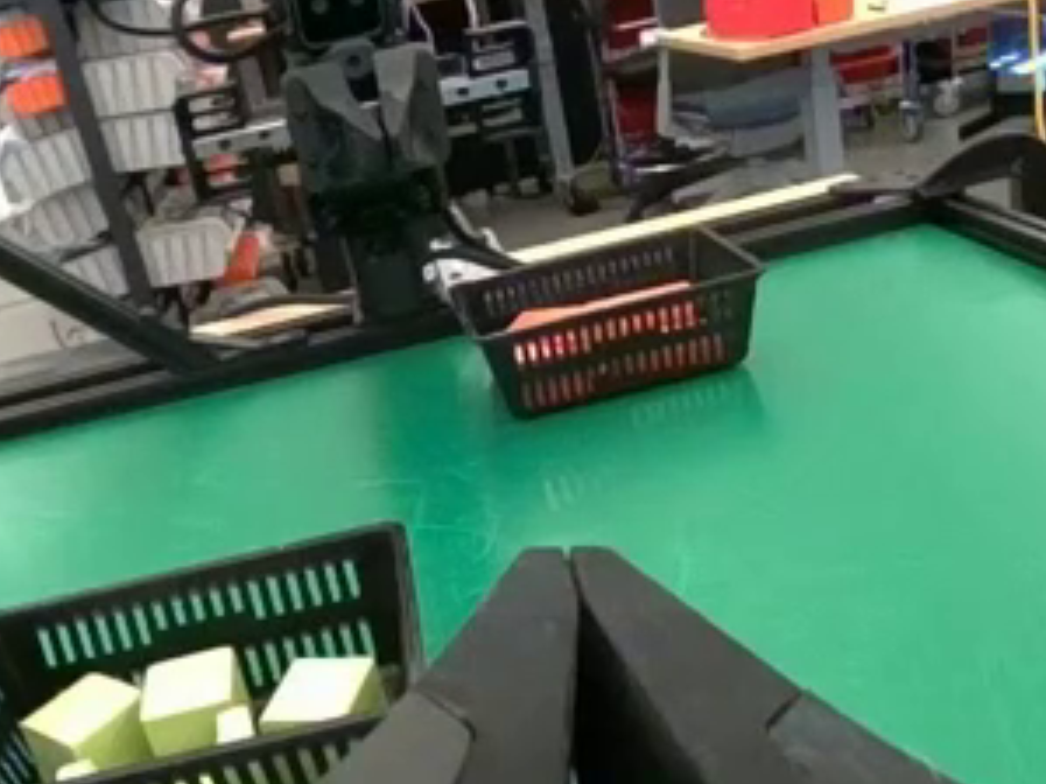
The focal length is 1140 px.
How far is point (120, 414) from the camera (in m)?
0.74
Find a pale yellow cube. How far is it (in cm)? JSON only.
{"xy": [320, 691], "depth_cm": 34.6}
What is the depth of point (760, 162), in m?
3.24
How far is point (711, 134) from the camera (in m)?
3.29
